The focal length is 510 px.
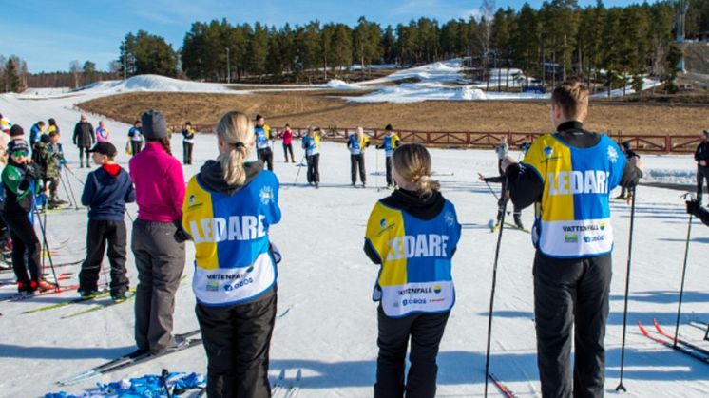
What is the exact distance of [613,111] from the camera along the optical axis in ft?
147

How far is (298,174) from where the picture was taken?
1675 cm

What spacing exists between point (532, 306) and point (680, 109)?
46659mm

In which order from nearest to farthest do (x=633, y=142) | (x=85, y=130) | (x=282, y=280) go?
(x=282, y=280) < (x=85, y=130) < (x=633, y=142)

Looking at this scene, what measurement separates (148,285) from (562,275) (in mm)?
3286

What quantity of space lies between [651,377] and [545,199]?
2.03 metres

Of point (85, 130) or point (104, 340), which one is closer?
point (104, 340)

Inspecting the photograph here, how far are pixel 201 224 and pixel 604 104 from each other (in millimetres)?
52586

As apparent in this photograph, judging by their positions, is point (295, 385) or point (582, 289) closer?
point (582, 289)

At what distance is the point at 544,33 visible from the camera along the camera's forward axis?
6962cm

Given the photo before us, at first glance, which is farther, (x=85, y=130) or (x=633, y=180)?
(x=85, y=130)

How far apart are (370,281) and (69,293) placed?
3.64 meters

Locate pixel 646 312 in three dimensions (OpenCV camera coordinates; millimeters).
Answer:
(3114, 1215, 5410)

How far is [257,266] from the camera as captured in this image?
3.00m

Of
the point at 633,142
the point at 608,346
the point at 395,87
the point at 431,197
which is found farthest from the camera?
the point at 395,87

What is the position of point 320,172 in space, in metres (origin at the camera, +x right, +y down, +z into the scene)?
(-1.15, -0.91, 17.36)

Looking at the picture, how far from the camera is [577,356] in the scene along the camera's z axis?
10.9ft

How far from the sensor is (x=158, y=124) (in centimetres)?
436

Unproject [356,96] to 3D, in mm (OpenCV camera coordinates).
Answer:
(295, -12750, 63062)

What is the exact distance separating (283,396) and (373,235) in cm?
163

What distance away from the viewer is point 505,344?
15.2ft

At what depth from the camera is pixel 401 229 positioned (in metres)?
2.89

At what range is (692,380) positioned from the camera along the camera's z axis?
3.94m
